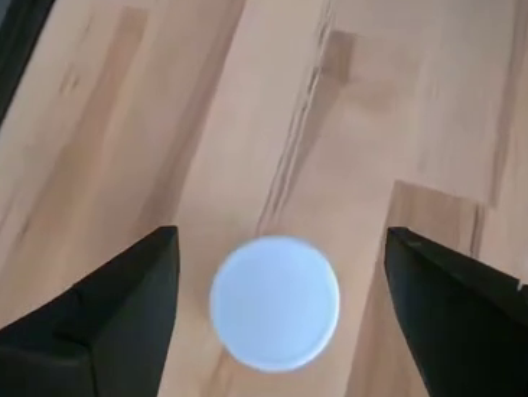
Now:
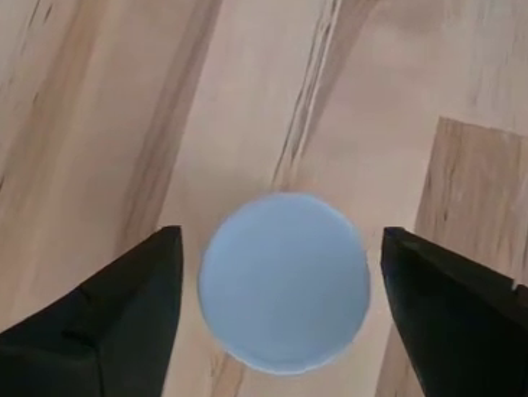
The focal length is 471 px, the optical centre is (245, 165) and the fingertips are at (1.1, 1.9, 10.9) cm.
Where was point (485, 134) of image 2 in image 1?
[432, 196]
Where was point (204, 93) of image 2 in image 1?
[201, 156]
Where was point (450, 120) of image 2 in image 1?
[404, 183]
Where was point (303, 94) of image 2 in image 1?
[284, 159]
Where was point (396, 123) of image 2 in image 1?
[359, 184]
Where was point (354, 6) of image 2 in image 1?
[326, 89]
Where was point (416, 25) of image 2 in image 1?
[376, 106]
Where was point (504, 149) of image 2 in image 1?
[447, 208]
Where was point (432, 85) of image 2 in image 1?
[388, 155]
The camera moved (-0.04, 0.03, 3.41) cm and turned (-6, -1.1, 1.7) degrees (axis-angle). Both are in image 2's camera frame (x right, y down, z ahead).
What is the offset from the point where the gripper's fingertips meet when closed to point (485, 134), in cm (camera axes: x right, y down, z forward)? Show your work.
Match in image 1: (432, 196)
Lens distortion: small
With the camera's turn undone = (432, 196) rotated by (6, 1.1, -1.7) degrees = (443, 141)
Parallax in x = 443 - 485 = -42 px
Pixels from centre = 443 - 245 = 198 px
Depth = (focal length × move right - pixels from centre × move ahead) / parallax = (471 × (-0.04) - 198 × 3.41) / (-42) = (-18.84 - 675.18) / (-42) = -694.02 / (-42) = 16.5 cm
Right of the camera = (x - centre x) × depth / focal length = (485 - 245) × 16.5 / 471 = 8.4 cm
Down from the camera = (y - centre y) × depth / focal length = (134 - 165) × 16.5 / 471 = -1.1 cm
From the fingertips = (right, down, depth) - fingertips = (8.4, -1.1, 16.5) - (1.1, 1.9, 10.9) = (7.3, -3.0, 5.6) cm
Between the fingers? no
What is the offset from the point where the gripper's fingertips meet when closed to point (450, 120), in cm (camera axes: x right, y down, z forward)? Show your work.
Match in image 1: (404, 183)
Lens distortion: small
With the camera's turn undone = (404, 183) rotated by (6, 1.1, -1.7) degrees = (414, 129)
Parallax in x = 414 - 450 = -36 px
Pixels from centre = 414 - 245 = 169 px
Depth = (focal length × move right - pixels from centre × move ahead) / parallax = (471 × (-0.04) - 169 × 3.41) / (-36) = (-18.84 - 576.29) / (-36) = -595.13 / (-36) = 16.5 cm
Right of the camera = (x - centre x) × depth / focal length = (450 - 245) × 16.5 / 471 = 7.2 cm
Down from the camera = (y - centre y) × depth / focal length = (120 - 165) × 16.5 / 471 = -1.6 cm
From the fingertips = (right, down, depth) - fingertips = (7.2, -1.6, 16.5) - (1.1, 1.9, 10.9) = (6.1, -3.5, 5.6) cm
Between the fingers? no
